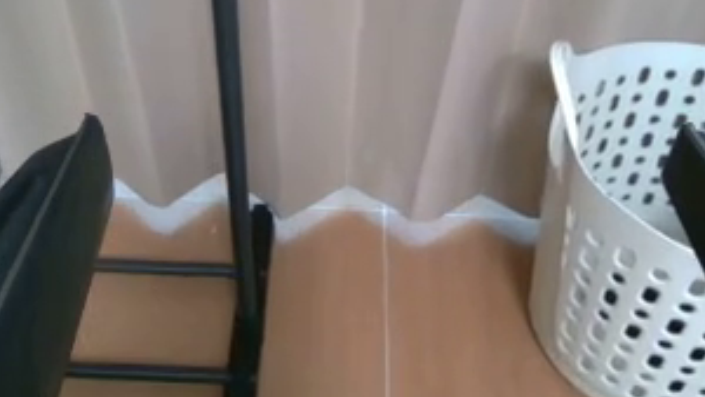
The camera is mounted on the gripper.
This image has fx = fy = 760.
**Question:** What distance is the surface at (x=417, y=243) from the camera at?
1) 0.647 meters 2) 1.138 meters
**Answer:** 2

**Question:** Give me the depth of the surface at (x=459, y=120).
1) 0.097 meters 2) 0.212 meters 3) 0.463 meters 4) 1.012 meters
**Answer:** 4

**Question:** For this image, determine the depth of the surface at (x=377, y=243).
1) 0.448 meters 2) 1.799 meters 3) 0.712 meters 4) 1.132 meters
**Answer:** 4

